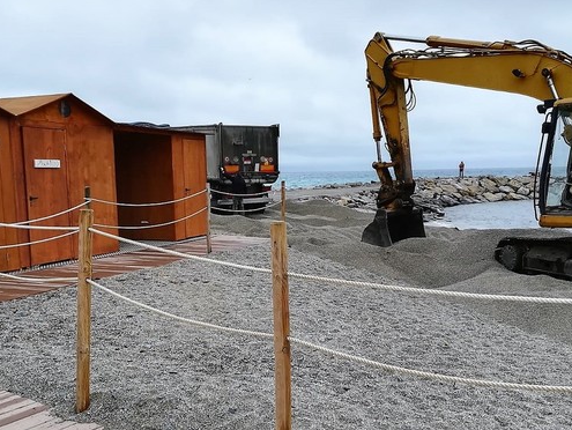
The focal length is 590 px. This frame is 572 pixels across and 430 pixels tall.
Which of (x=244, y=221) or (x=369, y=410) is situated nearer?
(x=369, y=410)

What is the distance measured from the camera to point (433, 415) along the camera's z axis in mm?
4164

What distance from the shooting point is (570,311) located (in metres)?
7.51

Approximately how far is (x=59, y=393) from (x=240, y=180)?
51.1 feet

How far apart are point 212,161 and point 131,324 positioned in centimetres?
1374

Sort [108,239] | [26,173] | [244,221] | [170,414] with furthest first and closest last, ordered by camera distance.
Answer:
[244,221] → [108,239] → [26,173] → [170,414]

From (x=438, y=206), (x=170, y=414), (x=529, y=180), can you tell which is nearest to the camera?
(x=170, y=414)

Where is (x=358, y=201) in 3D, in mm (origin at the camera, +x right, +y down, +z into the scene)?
(3759, -673, 30414)

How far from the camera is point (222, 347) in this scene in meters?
5.66

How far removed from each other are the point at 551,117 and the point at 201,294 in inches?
245

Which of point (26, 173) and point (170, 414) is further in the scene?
point (26, 173)

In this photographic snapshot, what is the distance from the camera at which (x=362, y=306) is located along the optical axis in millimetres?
7947

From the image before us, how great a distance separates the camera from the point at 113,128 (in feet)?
35.6

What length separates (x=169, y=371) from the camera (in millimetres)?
4813

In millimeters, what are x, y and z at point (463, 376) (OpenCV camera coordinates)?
(1628, 1475, 5290)

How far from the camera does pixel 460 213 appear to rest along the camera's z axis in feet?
95.9

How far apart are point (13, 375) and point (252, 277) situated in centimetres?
472

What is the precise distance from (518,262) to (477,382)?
8582 mm

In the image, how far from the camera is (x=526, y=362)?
5722 mm

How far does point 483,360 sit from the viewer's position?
577 centimetres

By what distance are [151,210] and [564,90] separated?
826 centimetres

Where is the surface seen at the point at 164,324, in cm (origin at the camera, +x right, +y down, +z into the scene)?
(-132, 119, 645)
